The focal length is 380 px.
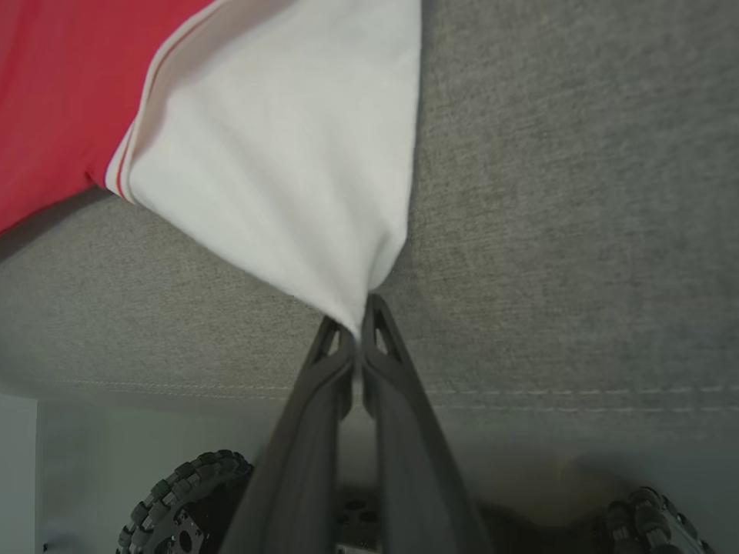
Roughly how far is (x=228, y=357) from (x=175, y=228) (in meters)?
0.062

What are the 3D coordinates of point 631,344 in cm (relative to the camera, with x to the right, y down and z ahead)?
(5.8, 1.5, 8.7)

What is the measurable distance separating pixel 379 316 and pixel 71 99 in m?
0.206

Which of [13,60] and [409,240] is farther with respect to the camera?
[13,60]

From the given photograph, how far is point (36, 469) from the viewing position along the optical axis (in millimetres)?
738

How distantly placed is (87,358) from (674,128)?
0.298 metres

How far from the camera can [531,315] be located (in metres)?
0.096

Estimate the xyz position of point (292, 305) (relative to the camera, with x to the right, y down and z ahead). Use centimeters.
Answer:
(-2.7, 1.0, 13.4)

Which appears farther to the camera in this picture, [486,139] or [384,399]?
[486,139]

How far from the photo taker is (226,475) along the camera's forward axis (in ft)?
1.492

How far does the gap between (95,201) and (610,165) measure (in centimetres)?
23.1

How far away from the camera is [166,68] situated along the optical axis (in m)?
0.136

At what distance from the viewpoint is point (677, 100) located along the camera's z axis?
7.4 centimetres

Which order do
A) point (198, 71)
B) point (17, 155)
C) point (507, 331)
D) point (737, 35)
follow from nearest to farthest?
point (737, 35) → point (507, 331) → point (198, 71) → point (17, 155)

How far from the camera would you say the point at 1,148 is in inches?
8.58

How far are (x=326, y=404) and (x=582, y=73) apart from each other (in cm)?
8.6

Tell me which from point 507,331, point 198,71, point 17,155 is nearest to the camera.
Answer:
point 507,331

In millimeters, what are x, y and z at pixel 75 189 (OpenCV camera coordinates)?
(-152, -45, 183)

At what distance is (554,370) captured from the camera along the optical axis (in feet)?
0.317

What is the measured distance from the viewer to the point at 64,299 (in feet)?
0.772

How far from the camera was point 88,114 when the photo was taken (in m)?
0.171

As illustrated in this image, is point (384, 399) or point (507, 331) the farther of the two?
point (507, 331)

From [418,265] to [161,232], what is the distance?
12.7cm
